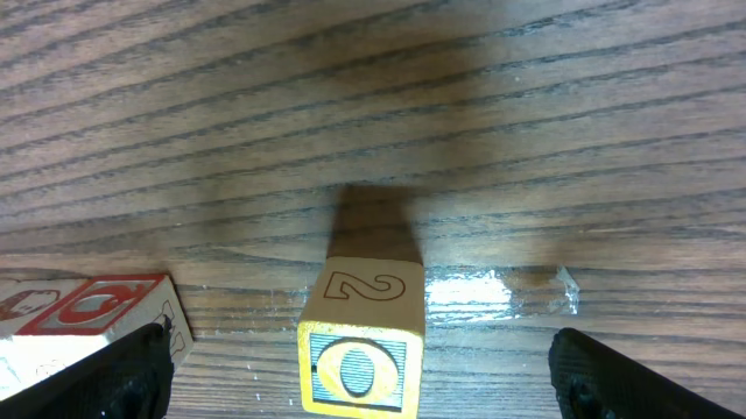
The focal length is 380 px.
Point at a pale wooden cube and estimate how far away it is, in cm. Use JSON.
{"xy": [361, 325], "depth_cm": 8.7}
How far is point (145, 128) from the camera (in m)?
0.106
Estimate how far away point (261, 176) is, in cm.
10.7
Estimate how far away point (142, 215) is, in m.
0.117
